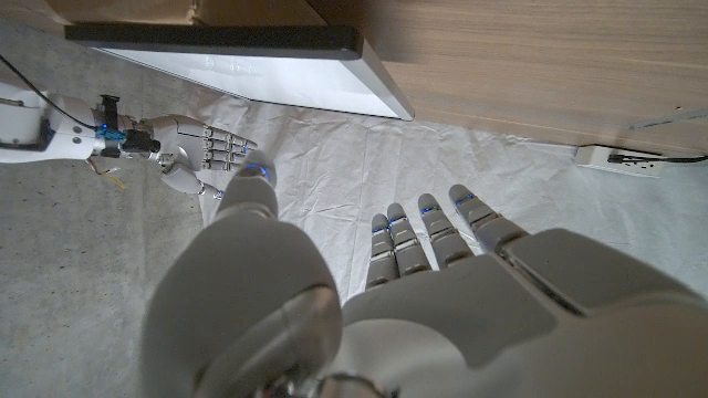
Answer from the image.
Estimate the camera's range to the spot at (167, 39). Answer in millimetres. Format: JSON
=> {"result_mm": 172}
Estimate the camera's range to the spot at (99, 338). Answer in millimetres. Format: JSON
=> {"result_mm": 862}
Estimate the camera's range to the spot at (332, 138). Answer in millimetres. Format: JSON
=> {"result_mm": 842}
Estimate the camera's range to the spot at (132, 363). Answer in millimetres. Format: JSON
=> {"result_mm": 994}
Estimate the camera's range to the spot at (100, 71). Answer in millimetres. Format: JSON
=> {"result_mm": 736}
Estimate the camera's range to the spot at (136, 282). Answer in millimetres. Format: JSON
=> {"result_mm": 950}
